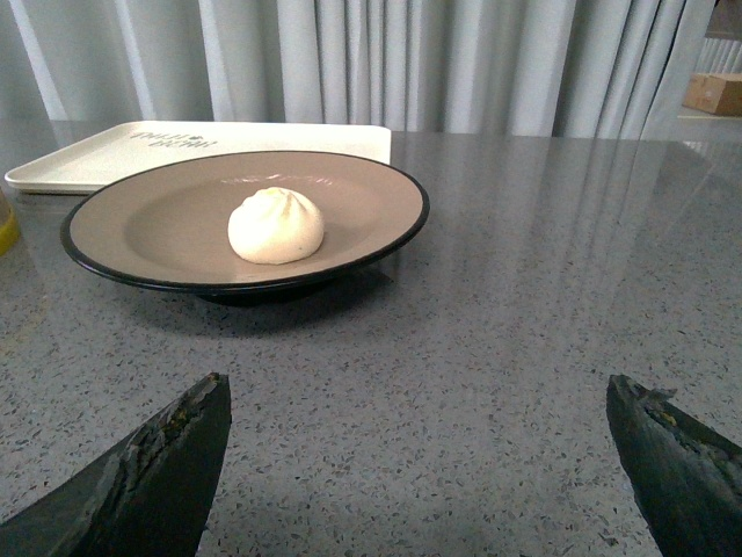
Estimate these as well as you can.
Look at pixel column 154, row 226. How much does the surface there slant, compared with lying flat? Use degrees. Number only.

43

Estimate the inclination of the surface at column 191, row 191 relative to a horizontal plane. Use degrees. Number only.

35

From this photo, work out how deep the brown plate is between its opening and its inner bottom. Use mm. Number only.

36

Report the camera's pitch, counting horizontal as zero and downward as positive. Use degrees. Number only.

30

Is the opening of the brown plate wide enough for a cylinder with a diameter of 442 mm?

no

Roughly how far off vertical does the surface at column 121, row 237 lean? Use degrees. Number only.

55

